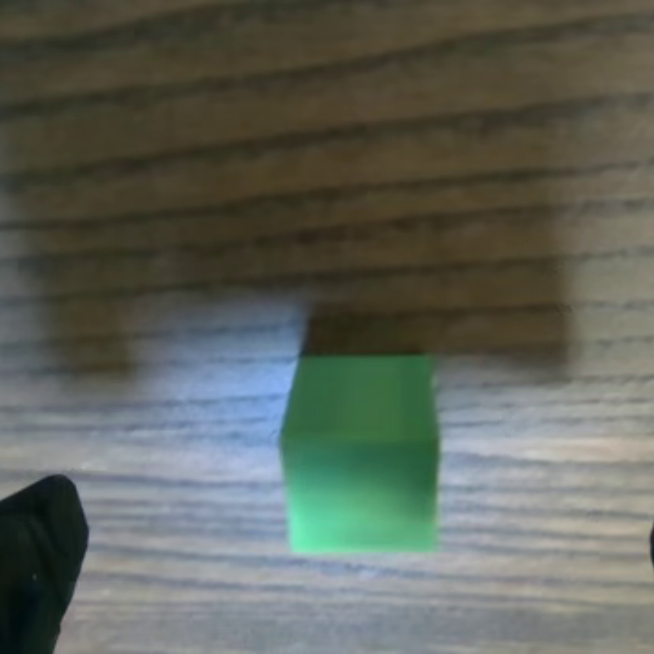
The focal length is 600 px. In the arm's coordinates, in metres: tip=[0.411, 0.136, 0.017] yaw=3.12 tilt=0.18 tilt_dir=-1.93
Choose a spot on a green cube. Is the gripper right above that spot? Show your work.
Green cube: pixel (362, 455)
Where the gripper would land: (370, 497)
Gap right in the picture ≈ -0.001 m
Gap up in the picture ≈ 0.009 m
Picture right, in the arm's axes = (cos(yaw), sin(yaw)) = (cos(3.12), sin(3.12)) = (-1.000, 0.022)
Picture up, in the arm's axes = (-sin(yaw), cos(yaw)) = (-0.022, -1.000)
Move = gap right * picture right + gap up * picture up = -0.001 * (-1.000, 0.022) + 0.009 * (-0.022, -1.000) = (0.001, -0.009) m
Goal = tip + move = (0.411, 0.136) + (0.001, -0.009) = (0.412, 0.127) m
Distance to move = sqrt(0.001^2 + (-0.009)^2) = 0.009 m
Lined up (within 0.02 m)? 0.009 < 0.02, so yes
